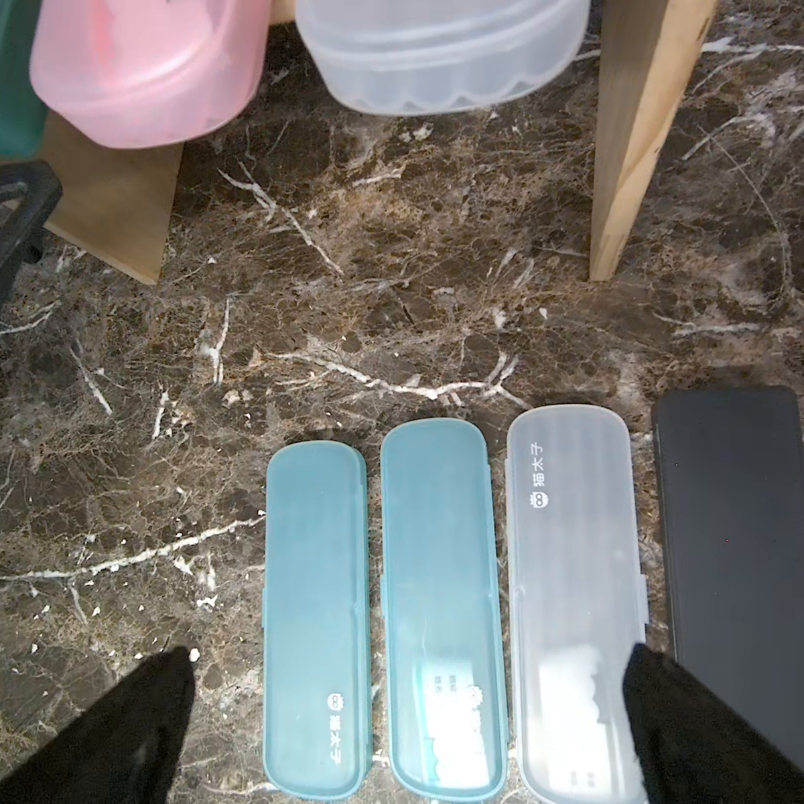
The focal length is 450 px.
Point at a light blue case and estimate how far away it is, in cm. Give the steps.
Pixel: (446, 685)
Edge pixels: (383, 614), (499, 607)
Size in pixels = √((499 - 383)² + (614 - 607)²) = 116 px
Real size ≈ 7.6 cm
Distance from the camera = focal length · real size / size in pixels = 450 · 7.6 / 116 = 29.5 cm
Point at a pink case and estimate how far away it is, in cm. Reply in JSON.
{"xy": [147, 71], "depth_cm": 12.3}
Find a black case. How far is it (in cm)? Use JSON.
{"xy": [741, 559], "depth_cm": 24.9}
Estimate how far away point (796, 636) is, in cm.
23.7
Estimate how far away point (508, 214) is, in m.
0.341
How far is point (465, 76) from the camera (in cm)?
10.4
